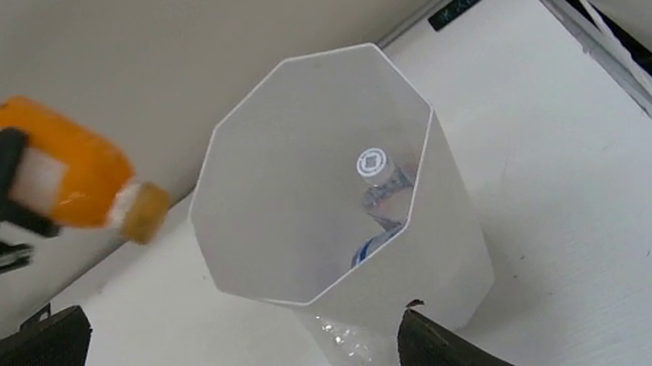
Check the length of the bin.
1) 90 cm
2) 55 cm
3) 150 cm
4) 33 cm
4
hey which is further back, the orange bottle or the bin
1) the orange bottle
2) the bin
2
